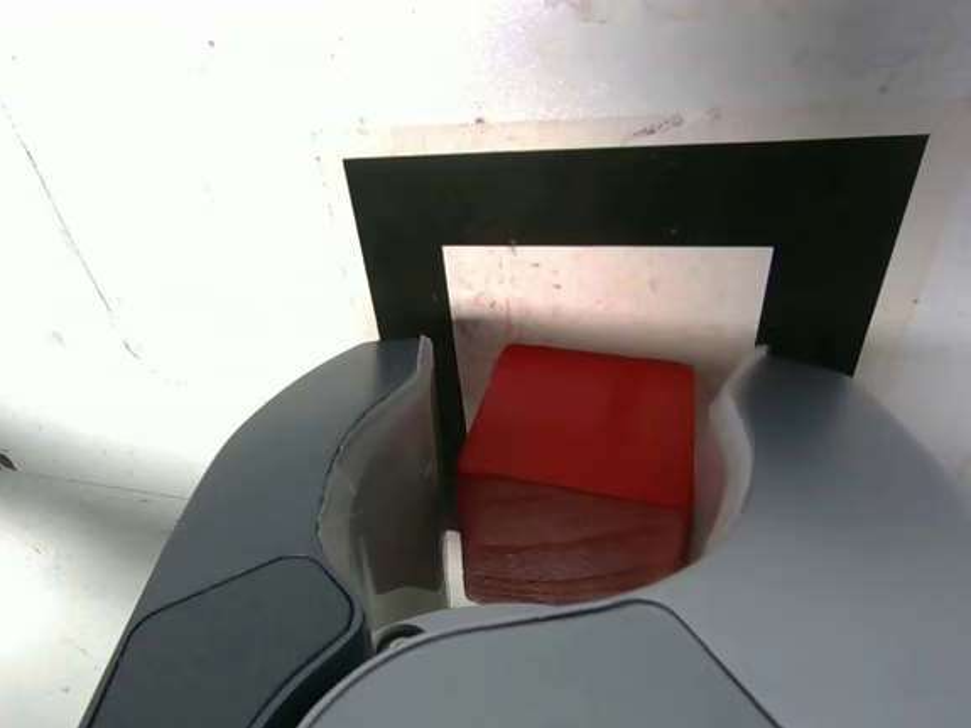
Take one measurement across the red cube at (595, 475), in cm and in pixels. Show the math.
True size ≈ 3.9 cm
Edge pixels: (458, 471), (691, 479)
Apparent size = √((691 - 458)² + (479 - 471)²) = 233 px
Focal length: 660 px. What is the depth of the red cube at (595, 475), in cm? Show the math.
Distance from the camera = focal length · true size / apparent size = 660 · 3.9 / 233 = 11.0 cm
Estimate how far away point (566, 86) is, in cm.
11.0
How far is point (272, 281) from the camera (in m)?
0.154
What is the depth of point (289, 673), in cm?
6.4
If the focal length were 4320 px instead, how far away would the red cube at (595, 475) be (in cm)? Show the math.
Distance from the camera = focal length · true size / apparent size = 4320 · 3.9 / 233 = 72.3 cm
